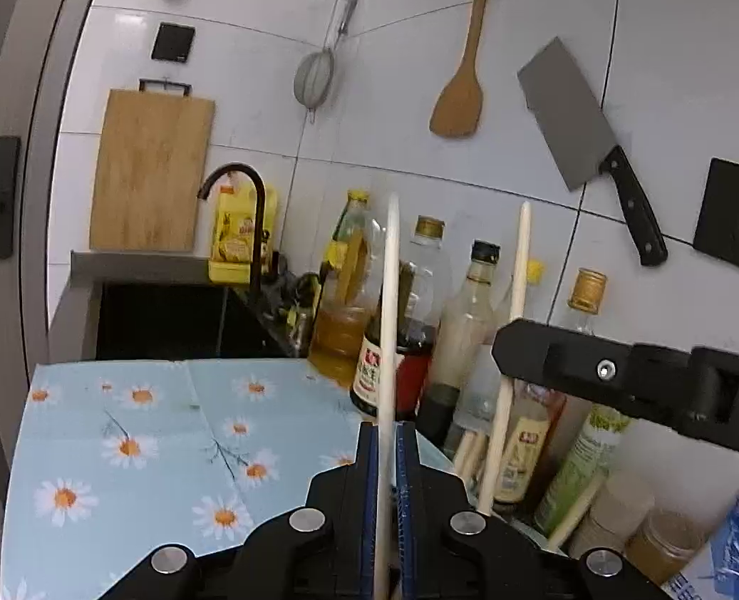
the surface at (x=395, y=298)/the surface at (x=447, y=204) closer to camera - the surface at (x=395, y=298)
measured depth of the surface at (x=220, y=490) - 36.0cm
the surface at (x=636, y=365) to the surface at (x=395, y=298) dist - 7.2cm
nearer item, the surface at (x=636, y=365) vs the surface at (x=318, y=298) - the surface at (x=636, y=365)
